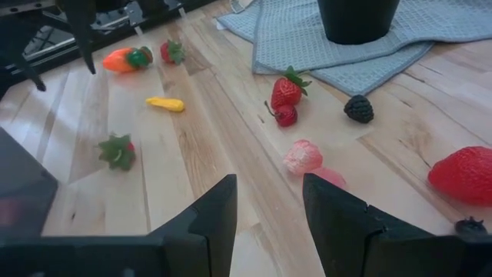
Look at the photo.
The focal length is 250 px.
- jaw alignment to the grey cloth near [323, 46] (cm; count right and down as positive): [9.3, -5.5]
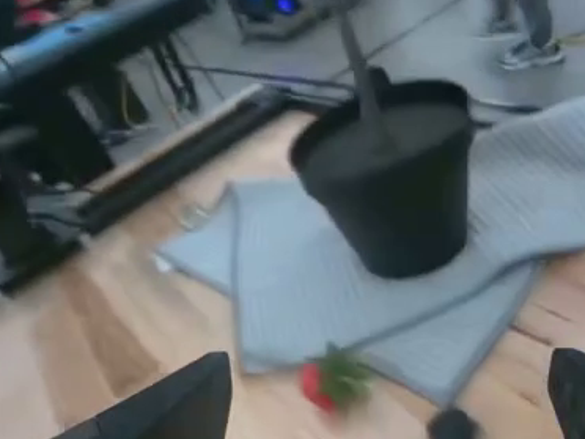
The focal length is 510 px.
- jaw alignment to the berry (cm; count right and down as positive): [4.1, 9.6]
